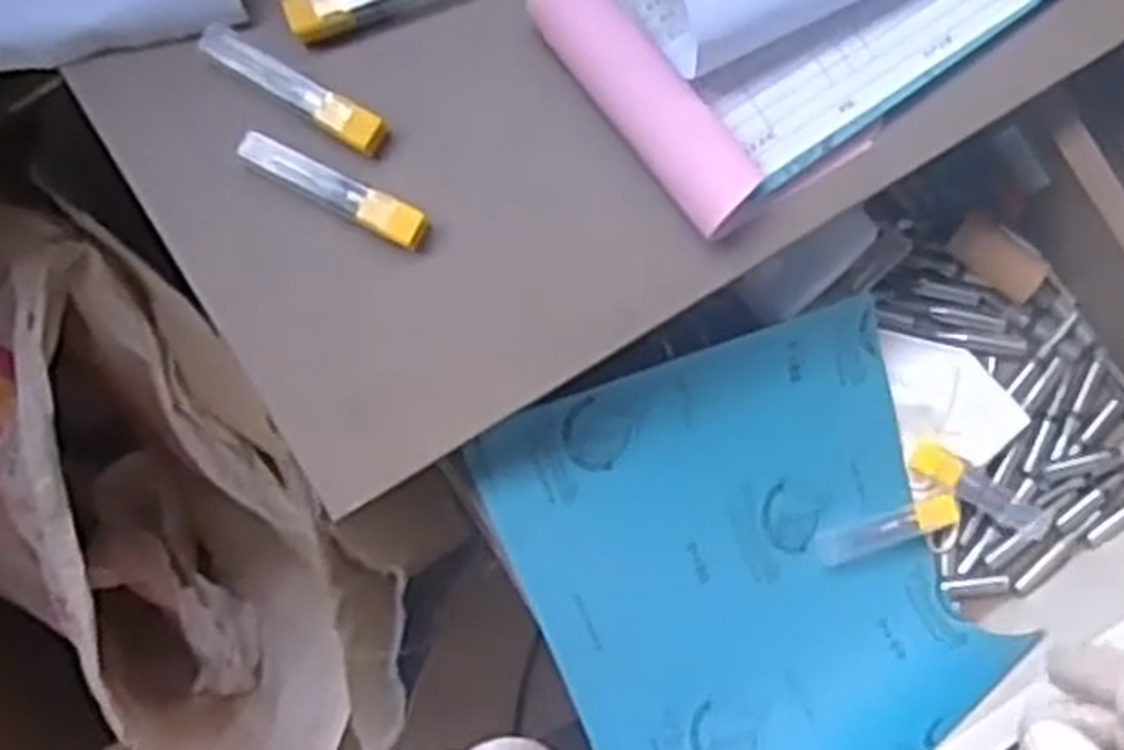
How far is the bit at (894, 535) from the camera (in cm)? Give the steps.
Edge pixels: (814, 556), (960, 505)
Real span ≈ 8.9 cm
Span in the image = √((960 − 814)² + (556 − 505)²) = 155 px
Focal length ≈ 1150 px
Distance from the camera = focal length × real span / span in the image = 1150 × 8.9 / 155 = 66.0 cm
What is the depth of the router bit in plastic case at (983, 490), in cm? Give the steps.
Edge pixels: (912, 449), (1044, 535)
Real span ≈ 9.4 cm
Span in the image = √((1044 − 912)² + (535 − 449)²) = 158 px
Distance from the camera = focal length × real span / span in the image = 1150 × 9.4 / 158 = 68.4 cm
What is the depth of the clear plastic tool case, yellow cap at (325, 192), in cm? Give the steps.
Edge pixels: (239, 142), (426, 236)
Real span ≈ 9.6 cm
Span in the image = √((426 − 239)² + (236 − 142)²) = 209 px
Distance from the camera = focal length × real span / span in the image = 1150 × 9.6 / 209 = 52.8 cm
